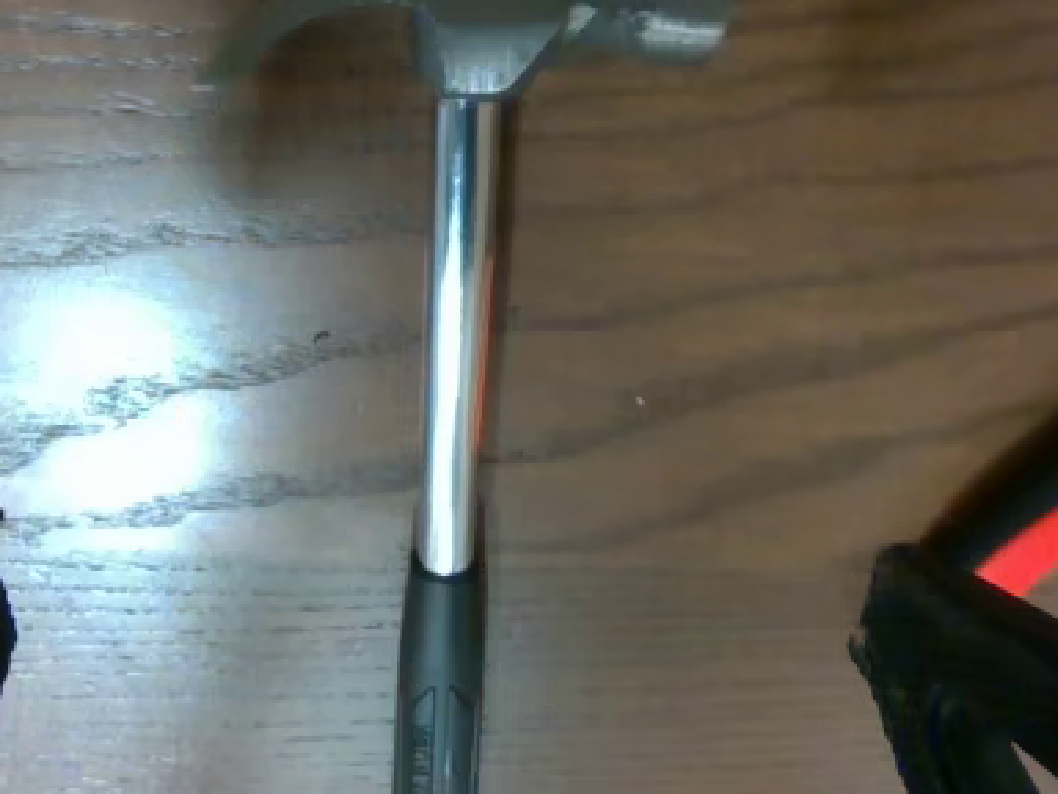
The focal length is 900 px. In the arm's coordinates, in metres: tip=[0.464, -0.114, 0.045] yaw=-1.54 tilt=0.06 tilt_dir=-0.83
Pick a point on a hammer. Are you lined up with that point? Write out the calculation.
Hammer: pixel (458, 274)
Where the gripper would land: (411, 378)
Error right in the image ≈ 0.008 m
Error up in the image ≈ 0.021 m
Image right, in the arm's axes = (cos(yaw), sin(yaw)) = (cos(-1.54), sin(-1.54)) = (0.031, -1.000)
Image up, in the arm's axes = (-sin(yaw), cos(yaw)) = (1.000, 0.031)
Move = error right × image right + error up × image up = 0.008 × (0.031, -1.000) + 0.021 × (1.000, 0.031) = (0.021, -0.007) m
Target = tip + move = (0.464, -0.114) + (0.021, -0.007) = (0.485, -0.121) m
Distance to move = √(0.021² + (-0.007)²) = 0.022 m
Lined up (within 0.02 m)? 0.022 ≥ 0.02, so no
